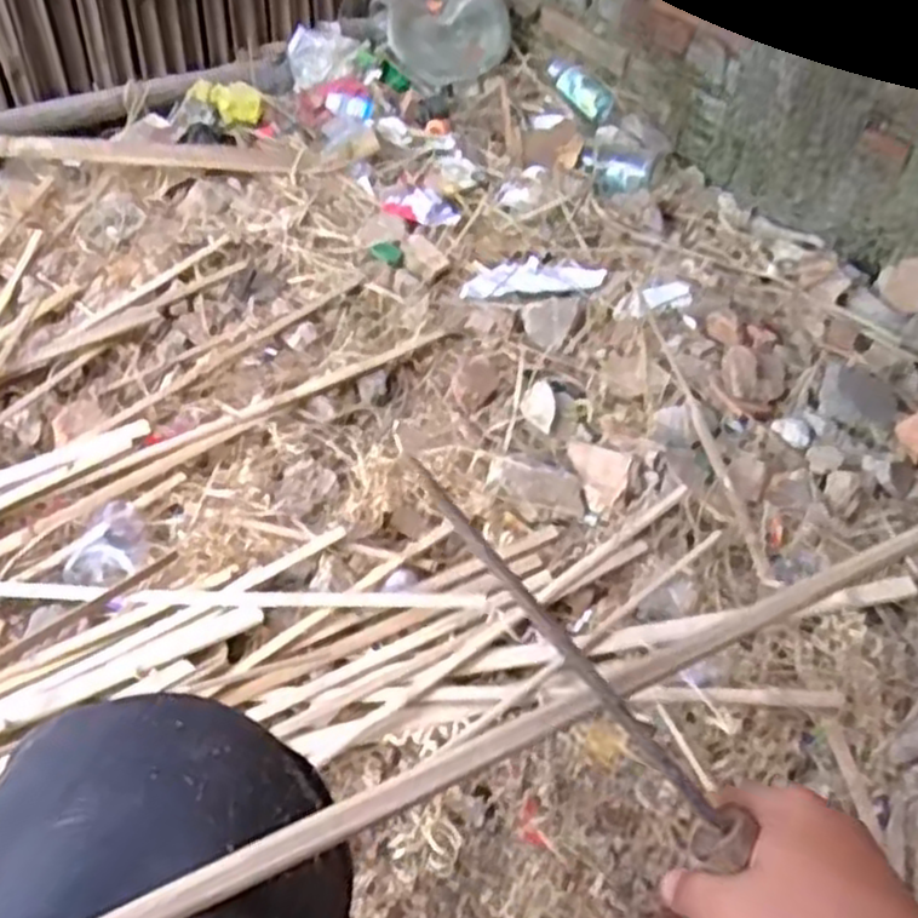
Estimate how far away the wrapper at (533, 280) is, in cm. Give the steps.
Endpoints: (463, 285), (606, 275)
Real size ≈ 19.7 cm
Apparent size = √((606 − 463)² + (285 − 275)²) = 143 px
Focal length ≈ 920 px
Distance from the camera = focal length × real size / apparent size = 920 × 19.7 / 143 = 126.7 cm
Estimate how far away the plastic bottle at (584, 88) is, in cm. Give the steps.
Endpoints: (548, 64), (610, 115)
Real size ≈ 13.4 cm
Apparent size = √((610 − 548)² + (115 − 64)²) = 80 px
Distance from the camera = focal length × real size / apparent size = 920 × 13.4 / 80 = 154.1 cm
